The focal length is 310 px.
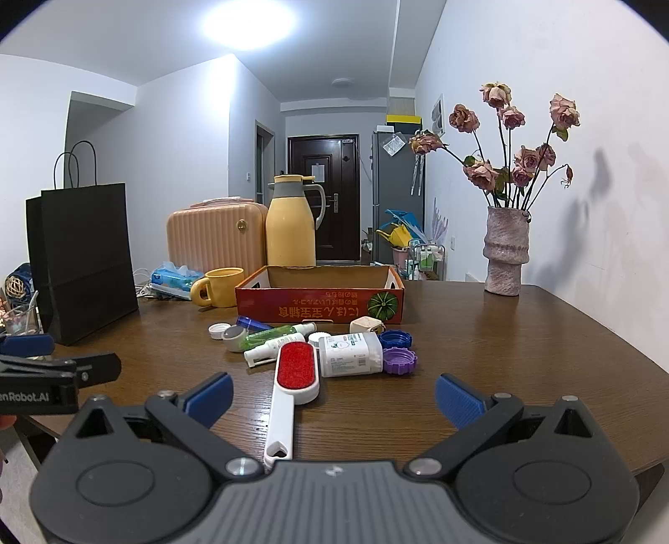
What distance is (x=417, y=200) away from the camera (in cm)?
313.0

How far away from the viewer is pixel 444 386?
0.122m

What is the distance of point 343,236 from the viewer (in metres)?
5.011

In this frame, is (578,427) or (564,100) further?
(564,100)

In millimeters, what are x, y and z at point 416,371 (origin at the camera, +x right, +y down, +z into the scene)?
(114, 98, 423)

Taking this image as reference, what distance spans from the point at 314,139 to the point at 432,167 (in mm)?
2726

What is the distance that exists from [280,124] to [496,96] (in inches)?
184.62

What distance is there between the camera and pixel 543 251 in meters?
0.856

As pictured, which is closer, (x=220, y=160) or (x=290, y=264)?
(x=290, y=264)

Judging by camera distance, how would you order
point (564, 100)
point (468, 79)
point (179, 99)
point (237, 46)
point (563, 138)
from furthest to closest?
point (179, 99) → point (237, 46) → point (468, 79) → point (563, 138) → point (564, 100)

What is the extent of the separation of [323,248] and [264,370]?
4782 millimetres

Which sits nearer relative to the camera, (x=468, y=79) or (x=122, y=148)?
(x=468, y=79)

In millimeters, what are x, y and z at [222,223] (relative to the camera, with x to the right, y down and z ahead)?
(-312, -218, 802)

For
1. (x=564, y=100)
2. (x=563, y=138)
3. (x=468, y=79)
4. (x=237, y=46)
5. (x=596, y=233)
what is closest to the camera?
(x=564, y=100)

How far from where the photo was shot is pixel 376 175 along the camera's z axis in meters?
3.108

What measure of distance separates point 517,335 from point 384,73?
3951mm

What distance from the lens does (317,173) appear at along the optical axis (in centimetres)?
475.3

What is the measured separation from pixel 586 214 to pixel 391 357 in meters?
0.681

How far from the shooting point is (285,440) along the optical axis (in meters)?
0.270

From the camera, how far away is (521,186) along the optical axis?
629 millimetres

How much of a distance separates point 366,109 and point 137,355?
16.597ft

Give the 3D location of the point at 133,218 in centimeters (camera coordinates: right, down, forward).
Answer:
(-237.1, -97.7, 299.3)

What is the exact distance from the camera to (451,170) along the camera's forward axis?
2003 mm
